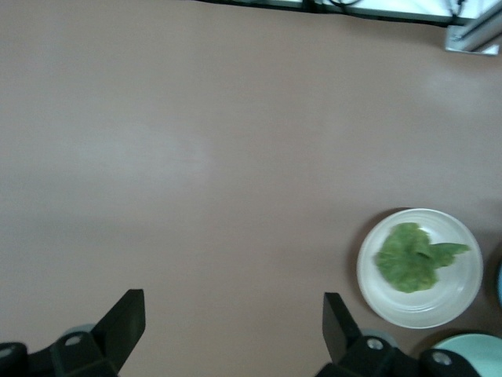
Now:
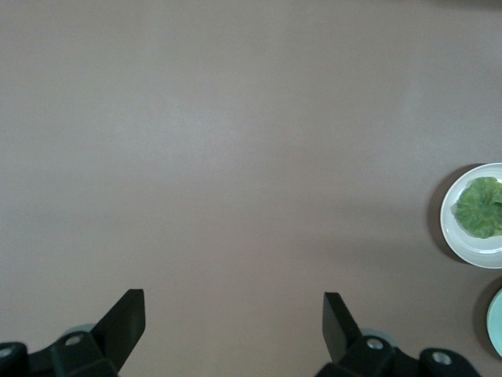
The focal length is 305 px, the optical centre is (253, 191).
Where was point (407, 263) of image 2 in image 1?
hidden
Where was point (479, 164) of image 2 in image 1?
[402, 208]
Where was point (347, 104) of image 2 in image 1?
[256, 135]
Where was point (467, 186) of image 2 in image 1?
[388, 233]
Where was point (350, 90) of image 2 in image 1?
[260, 120]
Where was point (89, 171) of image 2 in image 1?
out of view
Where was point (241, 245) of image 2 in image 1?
hidden
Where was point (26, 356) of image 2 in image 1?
on the gripper
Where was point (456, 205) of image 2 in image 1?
[378, 254]
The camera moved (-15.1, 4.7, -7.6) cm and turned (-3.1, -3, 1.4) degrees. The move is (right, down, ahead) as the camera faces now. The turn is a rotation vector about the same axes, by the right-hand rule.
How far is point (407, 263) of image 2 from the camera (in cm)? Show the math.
In image 1: hidden, so can't triangulate
Estimated depth: about 60.4 cm
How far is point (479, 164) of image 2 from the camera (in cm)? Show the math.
In image 1: (402, 208)
Lens distortion: small
Without the rotation = (402, 208) rotated by (3.1, 3, -1.4) degrees = (422, 188)
Parallax in x = 422 - 479 = -57 px
Pixels from centre = 422 - 253 = 169 px
Depth = (focal length * move right - pixels from centre * move ahead) / parallax = (305 * (-15.1) - 169 * (-7.6)) / (-57) = (-4605.5 - (-1284.4)) / (-57) = -3321.1 / (-57) = 58.3 cm
